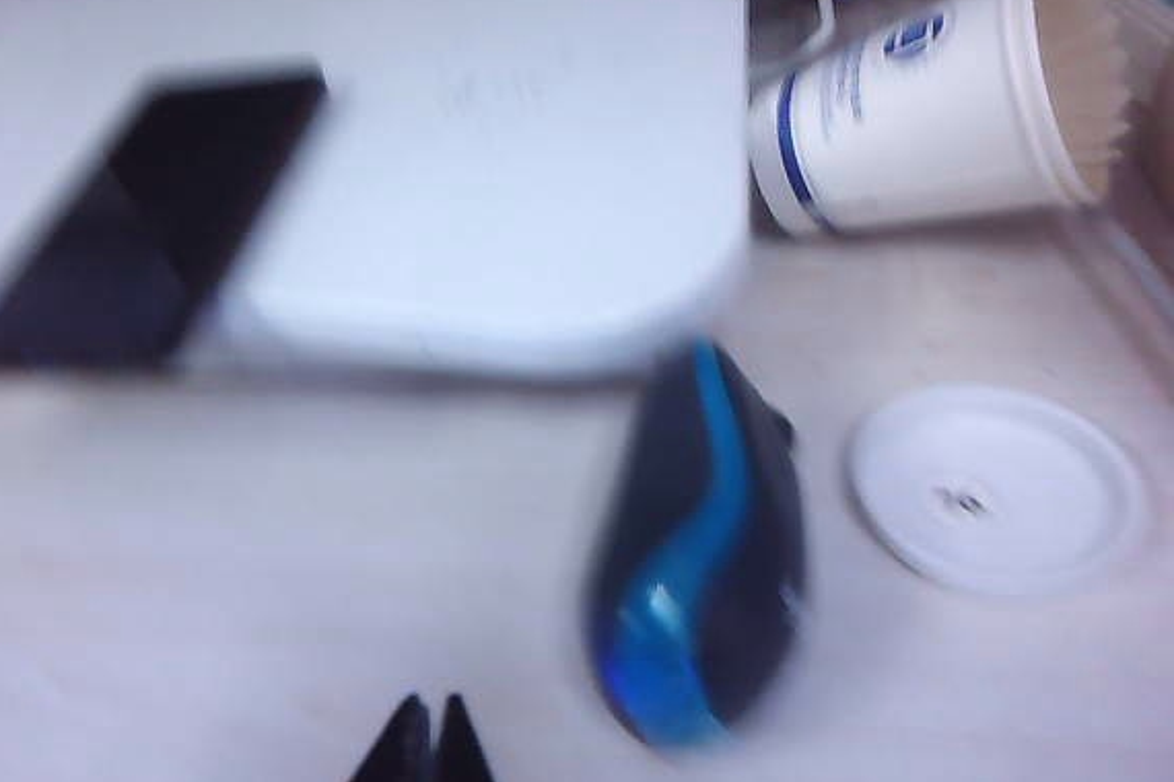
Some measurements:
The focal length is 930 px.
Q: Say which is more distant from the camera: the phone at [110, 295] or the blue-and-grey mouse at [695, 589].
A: phone
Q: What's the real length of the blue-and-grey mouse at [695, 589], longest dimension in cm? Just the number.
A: 8.4
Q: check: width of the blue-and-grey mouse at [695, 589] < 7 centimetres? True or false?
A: true
